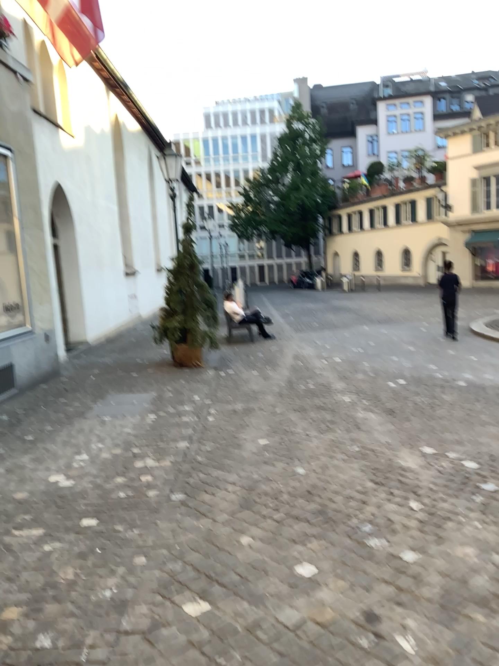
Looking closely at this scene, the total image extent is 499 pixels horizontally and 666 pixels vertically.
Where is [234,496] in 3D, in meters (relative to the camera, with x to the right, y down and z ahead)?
(-0.10, 1.21, 3.93)

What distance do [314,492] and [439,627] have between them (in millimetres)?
1666

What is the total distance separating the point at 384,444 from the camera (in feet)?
15.7

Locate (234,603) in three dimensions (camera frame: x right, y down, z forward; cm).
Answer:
(-7, 129, 256)

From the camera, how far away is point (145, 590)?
8.91 feet

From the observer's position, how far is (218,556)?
9.96 feet

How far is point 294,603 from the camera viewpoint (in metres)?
2.53

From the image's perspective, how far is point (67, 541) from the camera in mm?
3350

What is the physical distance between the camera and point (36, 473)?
15.4ft

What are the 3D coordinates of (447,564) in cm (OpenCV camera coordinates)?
(99, 119, 276)

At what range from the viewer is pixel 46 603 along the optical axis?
2646 millimetres

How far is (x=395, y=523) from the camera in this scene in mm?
3291

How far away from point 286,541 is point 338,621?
83cm

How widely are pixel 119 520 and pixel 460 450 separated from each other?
2.73 m

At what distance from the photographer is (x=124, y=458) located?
4.98 meters
